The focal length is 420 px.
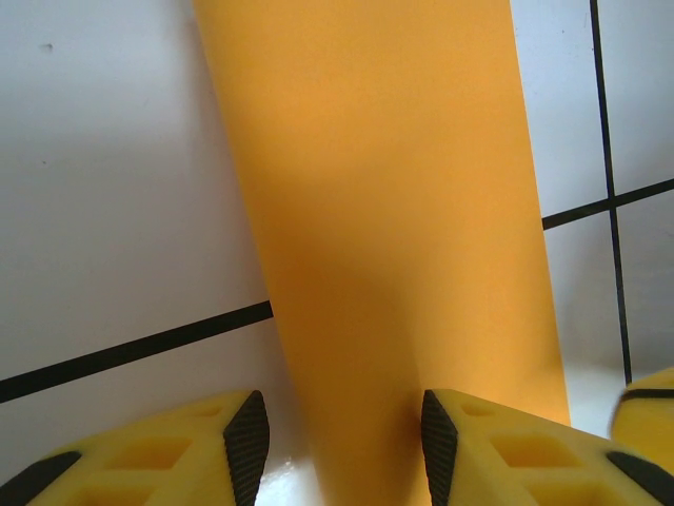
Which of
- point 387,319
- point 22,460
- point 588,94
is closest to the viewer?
point 22,460

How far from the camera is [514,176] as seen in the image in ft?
0.399

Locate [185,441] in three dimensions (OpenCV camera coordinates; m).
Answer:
(-0.025, 0.031, 0.070)

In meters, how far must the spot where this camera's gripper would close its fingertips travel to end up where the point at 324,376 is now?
0.008

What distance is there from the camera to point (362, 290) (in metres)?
0.098

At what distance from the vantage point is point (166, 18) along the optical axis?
82mm

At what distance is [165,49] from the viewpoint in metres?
0.082

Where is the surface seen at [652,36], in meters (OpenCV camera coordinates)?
(0.115, -0.079, 0.149)

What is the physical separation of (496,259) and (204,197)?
8.2 centimetres

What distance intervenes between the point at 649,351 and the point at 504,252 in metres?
0.091

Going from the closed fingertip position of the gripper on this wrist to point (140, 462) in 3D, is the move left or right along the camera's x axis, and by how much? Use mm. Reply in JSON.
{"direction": "left", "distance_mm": 35}

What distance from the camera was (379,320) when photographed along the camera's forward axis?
0.101 metres

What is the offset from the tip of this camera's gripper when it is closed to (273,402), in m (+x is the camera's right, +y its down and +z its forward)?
(-0.016, 0.000, 0.002)

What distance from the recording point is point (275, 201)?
3.49 inches

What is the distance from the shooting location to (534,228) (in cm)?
12.7

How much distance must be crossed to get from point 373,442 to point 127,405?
5.6cm

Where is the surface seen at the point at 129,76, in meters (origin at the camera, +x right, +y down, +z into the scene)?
(-0.040, -0.034, 0.079)

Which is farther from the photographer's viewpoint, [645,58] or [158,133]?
[645,58]

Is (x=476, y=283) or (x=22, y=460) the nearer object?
(x=22, y=460)

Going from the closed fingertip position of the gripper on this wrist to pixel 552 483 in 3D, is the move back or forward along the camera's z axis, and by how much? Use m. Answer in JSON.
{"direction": "back", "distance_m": 0.036}

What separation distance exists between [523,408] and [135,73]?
137 millimetres

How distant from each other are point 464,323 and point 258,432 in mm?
61

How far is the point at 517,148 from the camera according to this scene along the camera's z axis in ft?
0.399

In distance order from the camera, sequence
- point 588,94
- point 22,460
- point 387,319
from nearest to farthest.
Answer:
point 22,460 → point 387,319 → point 588,94

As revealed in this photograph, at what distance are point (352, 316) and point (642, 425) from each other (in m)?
0.083

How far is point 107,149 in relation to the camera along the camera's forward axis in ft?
0.258

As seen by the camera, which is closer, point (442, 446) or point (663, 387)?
point (442, 446)
